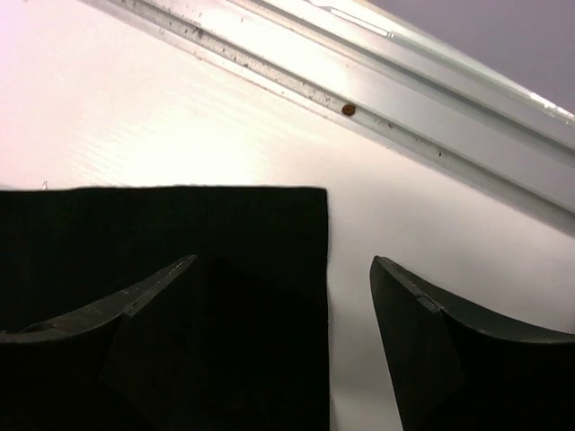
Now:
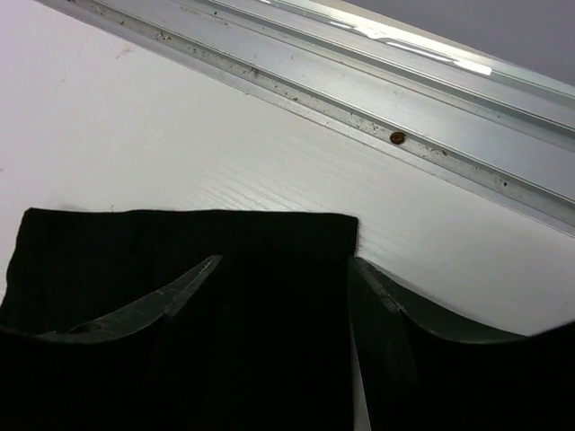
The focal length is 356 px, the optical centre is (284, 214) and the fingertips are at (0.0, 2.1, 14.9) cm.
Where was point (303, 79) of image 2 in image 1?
[252, 44]
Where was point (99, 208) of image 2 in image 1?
[29, 186]
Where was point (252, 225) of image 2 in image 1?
[221, 201]
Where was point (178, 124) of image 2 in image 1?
[118, 88]
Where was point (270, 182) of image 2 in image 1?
[232, 154]
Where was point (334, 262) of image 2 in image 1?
[310, 237]
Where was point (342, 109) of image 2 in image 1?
[294, 78]
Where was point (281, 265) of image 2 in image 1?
[254, 238]
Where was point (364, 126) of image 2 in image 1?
[316, 97]
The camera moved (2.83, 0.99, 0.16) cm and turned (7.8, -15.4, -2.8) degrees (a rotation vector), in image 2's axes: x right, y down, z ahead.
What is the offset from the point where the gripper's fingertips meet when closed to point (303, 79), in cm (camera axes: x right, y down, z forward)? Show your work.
In image 1: (252, 44)
Lens distortion: small
With the camera's turn undone = (252, 44) rotated by (-7.8, 15.4, 2.8) degrees = (355, 99)
Shift in x = 355 - 303 = 52 px
Pixels from centre = 355 - 284 = 71 px
Depth = (focal length * move right - pixels from centre * move ahead) / shift = (356 * 2.83 - 71 * 0.16) / 52 = (1007.48 - 11.36) / 52 = 996.12 / 52 = 19.2 cm
Right of the camera = (x - centre x) * depth / focal length = (303 - 284) * 19.2 / 356 = 1.0 cm
Down from the camera = (y - centre y) * depth / focal length = (79 - 214) * 19.2 / 356 = -7.3 cm
Offset = (right, down, depth) - fingertips = (1.0, -7.3, 19.2) - (0.0, 2.1, 14.9) = (1.0, -9.4, 4.3) cm
Between the fingers? no
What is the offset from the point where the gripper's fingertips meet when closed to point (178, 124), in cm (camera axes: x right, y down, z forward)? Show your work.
In image 1: (118, 88)
Lens distortion: small
With the camera's turn undone = (118, 88) rotated by (-7.8, 15.4, 2.8) degrees = (232, 143)
Shift in x = 232 - 178 = 54 px
Pixels from centre = 232 - 284 = -52 px
Depth = (focal length * move right - pixels from centre * move ahead) / shift = (356 * 2.83 - (-52) * 0.16) / 54 = (1007.48 - (-8.32)) / 54 = 1015.8 / 54 = 18.8 cm
Right of the camera = (x - centre x) * depth / focal length = (178 - 284) * 18.8 / 356 = -5.6 cm
Down from the camera = (y - centre y) * depth / focal length = (124 - 214) * 18.8 / 356 = -4.8 cm
Offset = (right, down, depth) - fingertips = (-5.6, -4.8, 18.8) - (0.0, 2.1, 14.9) = (-5.6, -6.9, 3.9) cm
Between the fingers? no
